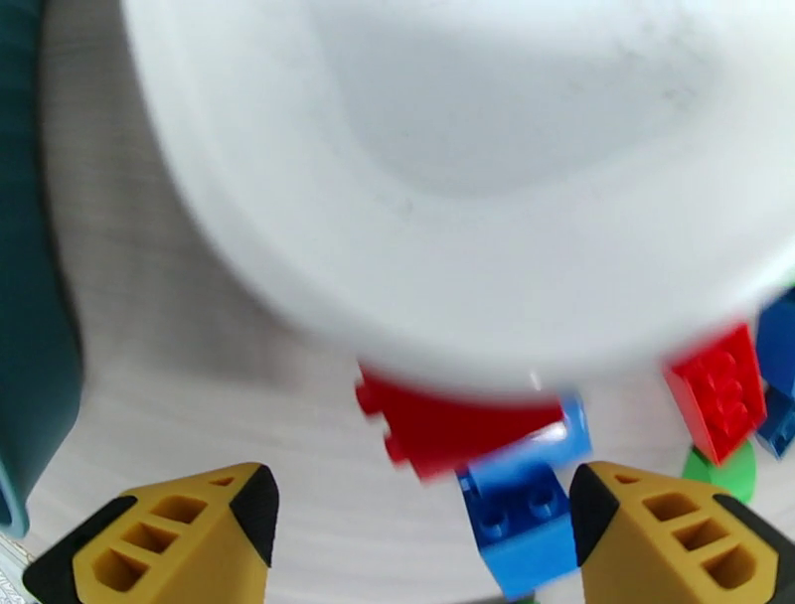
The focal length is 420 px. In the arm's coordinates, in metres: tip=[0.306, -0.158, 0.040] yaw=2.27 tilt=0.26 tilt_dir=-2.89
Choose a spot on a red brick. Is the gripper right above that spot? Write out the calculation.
Red brick: at (447, 432)
Where the gripper would land: (418, 489)
Error right in the image: about 0.006 m
Error up in the image: about 0.017 m
Image right, in the arm's axes = (cos(yaw), sin(yaw)) = (cos(2.27), sin(2.27)) = (-0.644, 0.765)
Image up, in the arm's axes = (-sin(yaw), cos(yaw)) = (-0.765, -0.644)
Move = error right * image right + error up * image up = 0.006 * (-0.644, 0.765) + 0.017 * (-0.765, -0.644) = (-0.017, -0.006) m
Target = tip + move = (0.306, -0.158) + (-0.017, -0.006) = (0.289, -0.164) m
Distance to move = sqrt((-0.017)^2 + (-0.006)^2) = 0.018 m
Lined up (within 0.02 m)? 0.018 < 0.02, so yes
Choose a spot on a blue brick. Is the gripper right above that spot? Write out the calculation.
Blue brick: at (522, 516)
Where the gripper would land: (418, 489)
Error right in the image: about 0.032 m
Error up in the image: about -0.021 m
Image right, in the arm's axes = (cos(yaw), sin(yaw)) = (cos(2.27), sin(2.27)) = (-0.644, 0.765)
Image up, in the arm's axes = (-sin(yaw), cos(yaw)) = (-0.765, -0.644)
Move = error right * image right + error up * image up = 0.032 * (-0.644, 0.765) + (-0.021) * (-0.765, -0.644) = (-0.005, 0.038) m
Target = tip + move = (0.306, -0.158) + (-0.005, 0.038) = (0.301, -0.120) m
Distance to move = sqrt((-0.005)^2 + 0.038^2) = 0.038 m
Lined up (within 0.02 m)? 0.038 >= 0.02, so no
